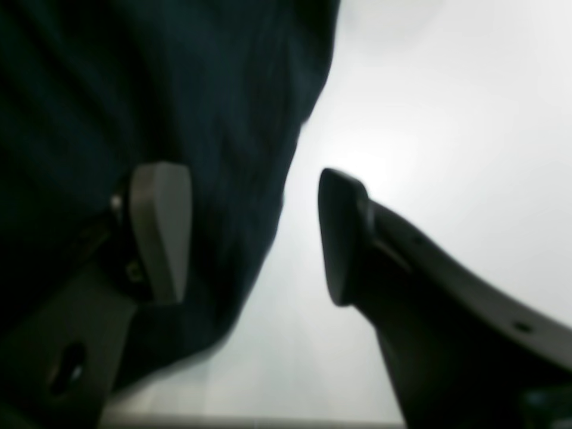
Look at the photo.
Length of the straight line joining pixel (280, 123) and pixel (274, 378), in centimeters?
14.1
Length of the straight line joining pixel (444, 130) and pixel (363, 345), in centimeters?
15.2
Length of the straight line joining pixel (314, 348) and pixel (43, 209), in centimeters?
16.1
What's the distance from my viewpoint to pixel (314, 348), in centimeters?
19.3
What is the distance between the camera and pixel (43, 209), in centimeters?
14.1
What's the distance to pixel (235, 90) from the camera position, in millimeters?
171
